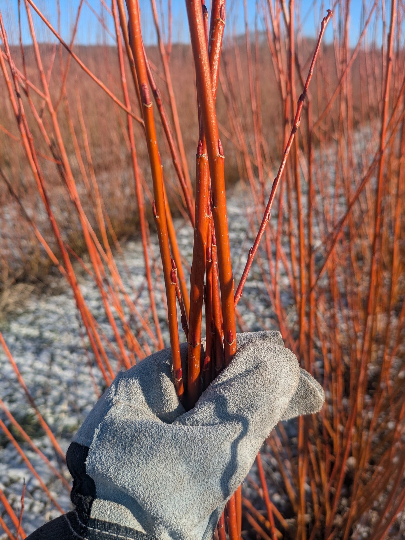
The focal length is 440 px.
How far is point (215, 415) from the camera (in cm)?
27.9
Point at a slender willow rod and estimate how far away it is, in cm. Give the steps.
Pixel: (282, 164)
Endpoints: (236, 303), (329, 9)
Apparent span = sqrt((329 - 236)^2 + (303 - 9)^2) = 308 px
True span ≈ 21.0 cm
Distance = focal length * true span / apparent span = 440 * 21.0 / 308 = 30.0 cm
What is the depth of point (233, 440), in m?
0.269
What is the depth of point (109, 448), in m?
0.269
